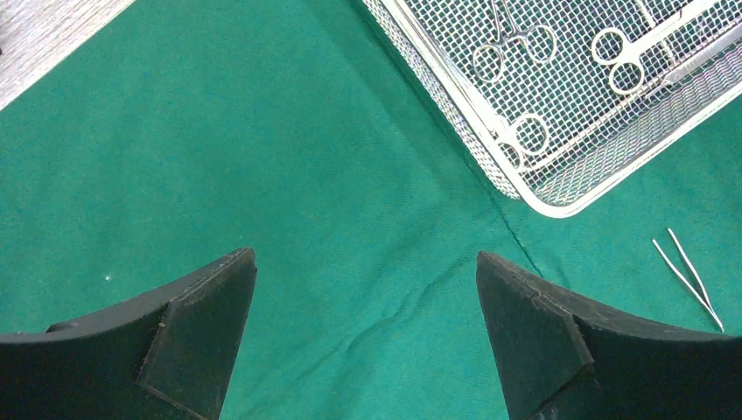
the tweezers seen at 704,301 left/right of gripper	right
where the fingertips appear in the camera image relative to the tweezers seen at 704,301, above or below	above
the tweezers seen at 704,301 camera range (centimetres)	31.4
